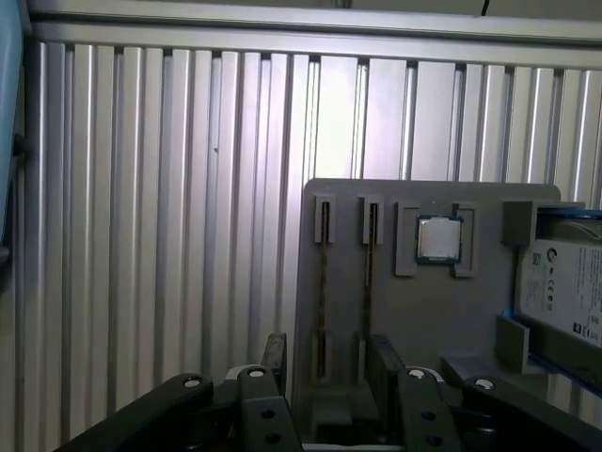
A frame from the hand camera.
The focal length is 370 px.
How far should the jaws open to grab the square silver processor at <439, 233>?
My estimate is 34mm.
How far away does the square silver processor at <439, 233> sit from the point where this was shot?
The square silver processor at <439, 233> sits about 285mm away.
